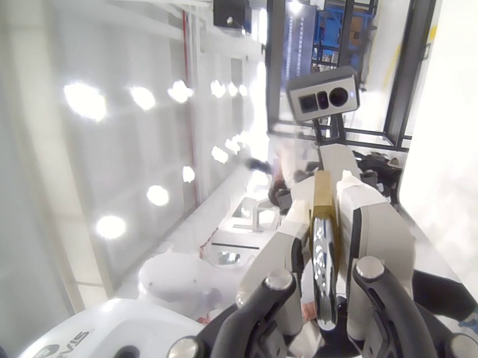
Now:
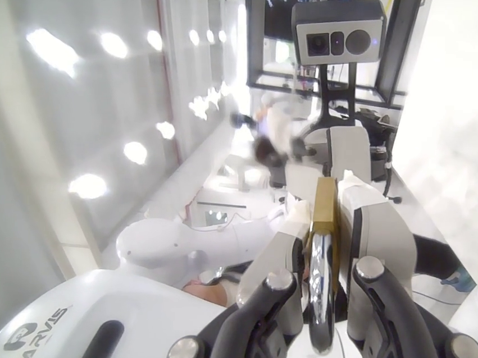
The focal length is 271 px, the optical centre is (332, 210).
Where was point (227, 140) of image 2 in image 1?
[243, 184]
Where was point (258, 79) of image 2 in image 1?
[275, 127]
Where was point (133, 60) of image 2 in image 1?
[160, 111]
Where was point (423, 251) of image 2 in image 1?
[437, 290]
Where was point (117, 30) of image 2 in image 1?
[147, 85]
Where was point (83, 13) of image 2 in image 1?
[118, 70]
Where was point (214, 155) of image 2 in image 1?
[230, 198]
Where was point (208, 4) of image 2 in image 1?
[231, 63]
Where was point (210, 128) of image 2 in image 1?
[228, 172]
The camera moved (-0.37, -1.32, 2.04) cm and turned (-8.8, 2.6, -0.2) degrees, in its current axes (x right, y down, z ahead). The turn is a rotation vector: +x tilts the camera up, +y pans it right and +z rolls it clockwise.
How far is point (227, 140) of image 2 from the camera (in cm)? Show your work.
Same point in image 1: (243, 184)
Lens distortion: small
With the camera's turn undone = (243, 184) rotated by (8.8, -2.6, 0.2) degrees = (227, 140)
Shift in x = 227 - 227 = 0 px, too small to triangulate
Depth by eye ~ 588.7 cm
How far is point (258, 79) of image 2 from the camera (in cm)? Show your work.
Same point in image 1: (275, 127)
Lens distortion: small
With the camera's turn undone = (275, 127) rotated by (8.8, -2.6, 0.2) degrees = (258, 77)
Shift in y = 77 - 79 = -2 px, too small to triangulate
Depth by eye ~ 134.8 cm
